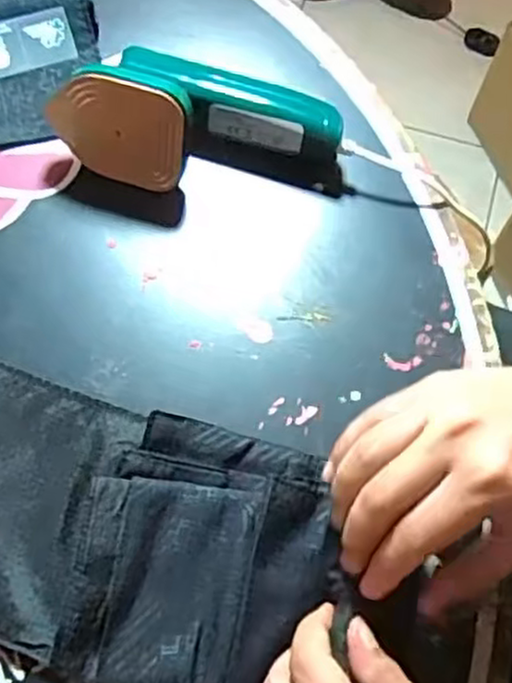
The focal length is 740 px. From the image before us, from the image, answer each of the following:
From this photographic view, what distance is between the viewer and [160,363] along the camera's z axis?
45.3 cm

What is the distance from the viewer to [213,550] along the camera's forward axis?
405 mm

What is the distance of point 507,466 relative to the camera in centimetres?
32.4

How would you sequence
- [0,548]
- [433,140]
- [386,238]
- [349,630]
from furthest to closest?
[433,140], [386,238], [0,548], [349,630]

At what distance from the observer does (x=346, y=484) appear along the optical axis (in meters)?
0.36

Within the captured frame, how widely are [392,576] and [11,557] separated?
205 millimetres

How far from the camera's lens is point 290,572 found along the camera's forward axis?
1.288 feet

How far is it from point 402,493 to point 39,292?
0.27m

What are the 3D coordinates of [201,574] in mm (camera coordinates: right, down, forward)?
(-29, 122, 399)

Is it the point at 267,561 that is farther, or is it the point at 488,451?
the point at 267,561

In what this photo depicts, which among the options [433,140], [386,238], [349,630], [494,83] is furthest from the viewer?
[433,140]

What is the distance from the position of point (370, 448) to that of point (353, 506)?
2.8 centimetres

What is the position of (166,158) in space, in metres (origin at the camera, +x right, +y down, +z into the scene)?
(-0.059, -0.120, 0.474)

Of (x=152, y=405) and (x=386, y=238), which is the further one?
(x=386, y=238)

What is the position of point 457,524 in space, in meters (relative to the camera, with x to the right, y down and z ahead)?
(0.087, 0.078, 0.329)

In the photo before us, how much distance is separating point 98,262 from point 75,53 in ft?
0.57

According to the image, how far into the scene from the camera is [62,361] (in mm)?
454

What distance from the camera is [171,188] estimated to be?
49.2 cm

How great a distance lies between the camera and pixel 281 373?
456 mm

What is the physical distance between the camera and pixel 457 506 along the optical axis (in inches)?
12.84

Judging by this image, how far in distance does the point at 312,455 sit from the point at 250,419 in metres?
0.04

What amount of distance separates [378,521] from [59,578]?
176 millimetres
